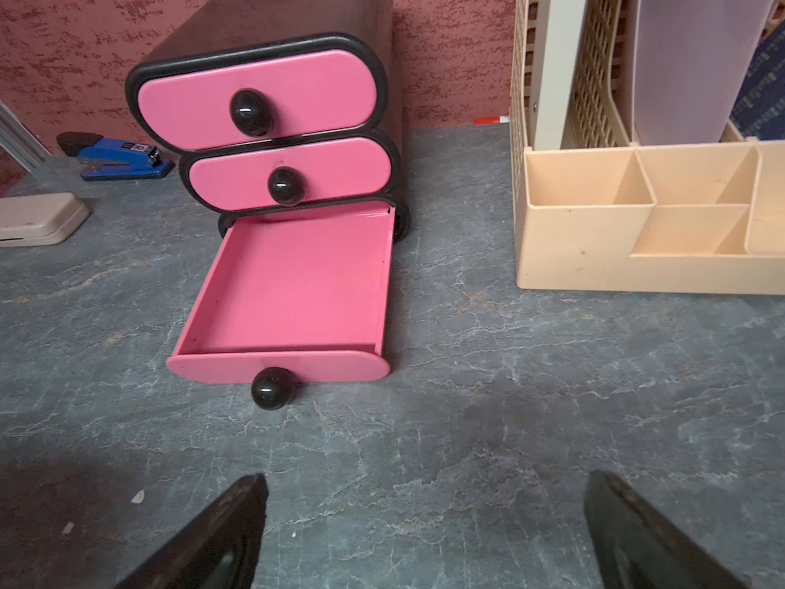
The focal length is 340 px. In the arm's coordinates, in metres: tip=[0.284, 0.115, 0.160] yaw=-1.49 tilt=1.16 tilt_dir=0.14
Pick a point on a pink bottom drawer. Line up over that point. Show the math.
Pink bottom drawer: at (293, 296)
Spot straight below the gripper: (457, 555)
Offset right in the picture: about -0.146 m
Offset up in the picture: about 0.193 m
Picture right, in the arm's axes = (cos(yaw), sin(yaw)) = (cos(-1.49), sin(-1.49)) = (0.081, -0.997)
Picture up, in the arm's axes = (-sin(yaw), cos(yaw)) = (0.997, 0.081)
Move = offset right * picture right + offset up * picture up = -0.146 * (0.081, -0.997) + 0.193 * (0.997, 0.081) = (0.181, 0.161) m
New position = tip + move = (0.284, 0.115) + (0.181, 0.161) = (0.465, 0.276) m
Length of the move = sqrt(0.181^2 + 0.161^2) = 0.242 m
Lined up already (within 0.02 m)? 0.242 >= 0.02, so no
